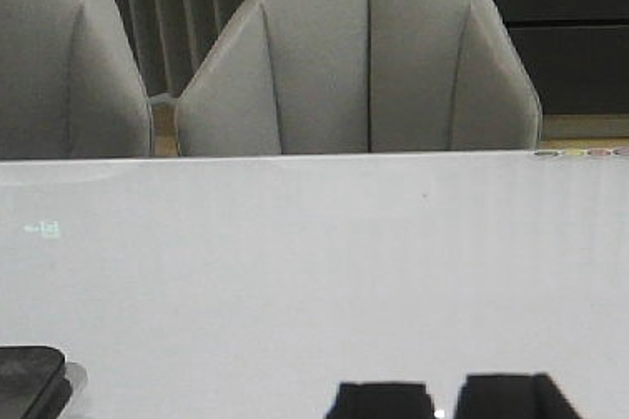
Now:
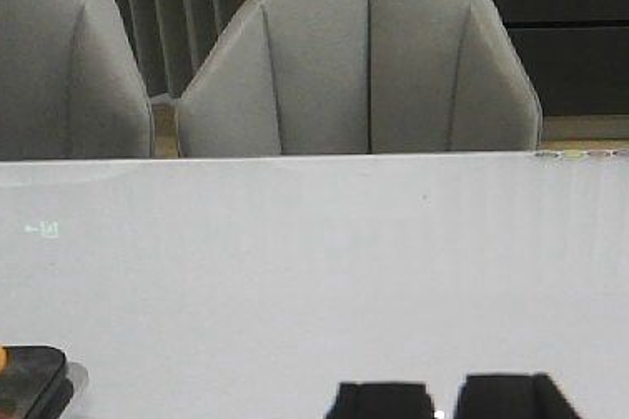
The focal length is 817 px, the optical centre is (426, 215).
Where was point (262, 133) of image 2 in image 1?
[261, 133]
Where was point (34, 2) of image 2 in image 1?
[33, 1]
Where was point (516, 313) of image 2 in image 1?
[516, 312]
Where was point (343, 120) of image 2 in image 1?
[343, 119]
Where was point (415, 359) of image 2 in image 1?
[415, 359]
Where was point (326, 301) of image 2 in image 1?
[326, 301]
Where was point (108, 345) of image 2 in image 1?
[108, 344]
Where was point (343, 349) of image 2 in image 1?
[343, 349]
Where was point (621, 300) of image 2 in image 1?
[621, 299]
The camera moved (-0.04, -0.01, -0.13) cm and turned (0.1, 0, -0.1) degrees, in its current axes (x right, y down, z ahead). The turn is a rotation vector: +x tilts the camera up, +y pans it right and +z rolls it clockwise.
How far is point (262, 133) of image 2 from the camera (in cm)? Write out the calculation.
Match in image 1: (261, 133)
Lens distortion: small
Corrected for the turn = (261, 133) rotated by (-0.1, 0, 0.1) degrees = (261, 134)
Parallax in x = 261 - 262 = -1 px, too small to triangulate
Depth ≈ 112.1 cm
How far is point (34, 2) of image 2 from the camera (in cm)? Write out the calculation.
Match in image 1: (33, 1)
Lens distortion: small
Corrected for the turn = (33, 1) rotated by (-0.1, 0, 0.1) degrees = (34, 2)
Parallax in x = 34 - 34 = 0 px, too small to triangulate
Depth ≈ 111.5 cm
